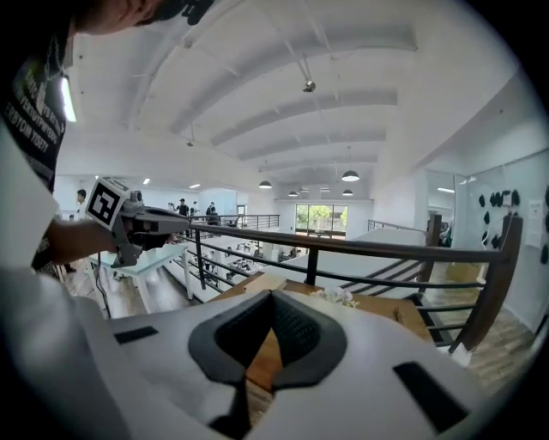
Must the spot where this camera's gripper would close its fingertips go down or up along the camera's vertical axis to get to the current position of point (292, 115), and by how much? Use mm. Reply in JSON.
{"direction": "up", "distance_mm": 2764}

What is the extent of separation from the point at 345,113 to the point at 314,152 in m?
2.18

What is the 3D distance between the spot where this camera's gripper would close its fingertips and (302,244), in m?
0.73

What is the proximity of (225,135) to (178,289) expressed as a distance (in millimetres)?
4414

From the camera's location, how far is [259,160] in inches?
216.54

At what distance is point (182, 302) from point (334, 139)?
5360 mm

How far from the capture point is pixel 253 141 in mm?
4139

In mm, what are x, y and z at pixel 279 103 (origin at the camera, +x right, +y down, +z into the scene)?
(114, -2854, 2415)

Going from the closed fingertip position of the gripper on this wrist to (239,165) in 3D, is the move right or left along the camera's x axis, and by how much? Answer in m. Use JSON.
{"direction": "left", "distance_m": 1.482}

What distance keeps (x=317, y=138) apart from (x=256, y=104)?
7.515 ft

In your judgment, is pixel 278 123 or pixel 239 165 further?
pixel 239 165

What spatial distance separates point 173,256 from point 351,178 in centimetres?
430.6

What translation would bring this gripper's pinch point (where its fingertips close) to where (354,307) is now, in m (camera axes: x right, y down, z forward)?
(0.385, 0.338, 0.384)

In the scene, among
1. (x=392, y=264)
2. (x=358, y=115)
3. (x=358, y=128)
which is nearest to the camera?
(x=392, y=264)

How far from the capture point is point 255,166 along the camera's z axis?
5.76 metres

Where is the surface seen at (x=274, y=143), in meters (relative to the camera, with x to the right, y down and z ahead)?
(-0.012, -2.951, 4.325)

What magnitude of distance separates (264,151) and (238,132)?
1.43 metres

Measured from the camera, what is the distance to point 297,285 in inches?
29.13

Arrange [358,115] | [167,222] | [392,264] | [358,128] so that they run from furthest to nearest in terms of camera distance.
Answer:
[358,128] → [358,115] → [392,264] → [167,222]

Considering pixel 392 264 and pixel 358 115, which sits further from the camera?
pixel 358 115

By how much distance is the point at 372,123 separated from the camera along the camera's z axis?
249.2 centimetres

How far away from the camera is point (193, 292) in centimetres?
145.7

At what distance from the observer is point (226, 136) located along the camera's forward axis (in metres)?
3.64

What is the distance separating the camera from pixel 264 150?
463.7 cm

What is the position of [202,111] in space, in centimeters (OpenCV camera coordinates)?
(-163.6, -258.1, 218.0)

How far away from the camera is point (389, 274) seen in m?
1.58
